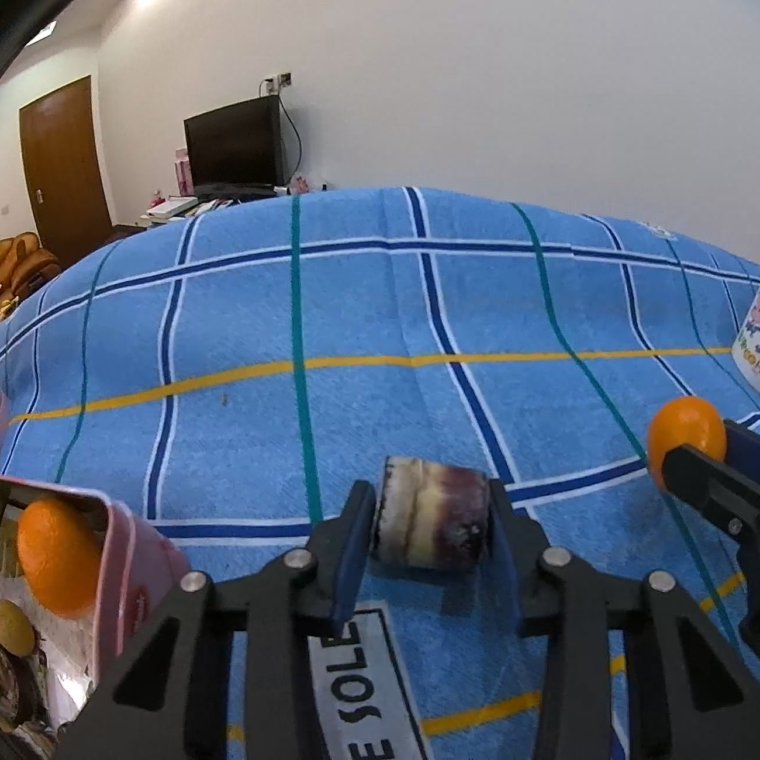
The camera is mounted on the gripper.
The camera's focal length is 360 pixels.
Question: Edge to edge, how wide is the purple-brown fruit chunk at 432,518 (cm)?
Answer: About 3.2 cm.

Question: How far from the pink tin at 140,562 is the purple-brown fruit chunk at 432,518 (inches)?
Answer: About 3.7 in.

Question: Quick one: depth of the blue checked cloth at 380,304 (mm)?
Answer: About 192 mm.

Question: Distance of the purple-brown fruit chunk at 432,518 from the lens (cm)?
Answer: About 9.6 cm.

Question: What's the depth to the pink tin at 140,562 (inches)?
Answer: About 2.9 in.

